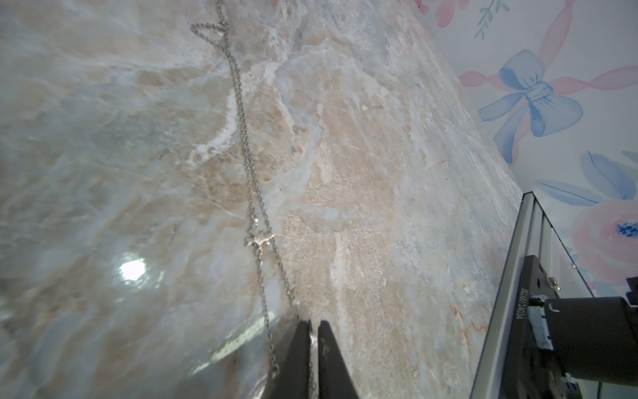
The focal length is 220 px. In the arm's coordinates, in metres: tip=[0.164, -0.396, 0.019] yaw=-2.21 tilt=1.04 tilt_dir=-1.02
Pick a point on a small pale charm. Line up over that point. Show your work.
Small pale charm: pixel (258, 239)
Spot straight below the gripper: (305, 328)
Offset right in the picture ≈ -0.026 m
Offset up in the picture ≈ 0.034 m
Picture right, in the arm's axes = (cos(yaw), sin(yaw)) = (cos(-2.21), sin(-2.21)) = (-0.597, -0.803)
Picture up, in the arm's axes = (-sin(yaw), cos(yaw)) = (0.803, -0.597)
Move = offset right * picture right + offset up * picture up = -0.026 * (-0.597, -0.803) + 0.034 * (0.803, -0.597) = (0.043, 0.001) m
Goal = tip + move = (0.164, -0.396) + (0.043, 0.001) = (0.207, -0.395) m
Length of the move = sqrt(0.043^2 + 0.001^2) = 0.043 m
Lined up before the move (within 0.02 m)? 0.043 >= 0.02, so no
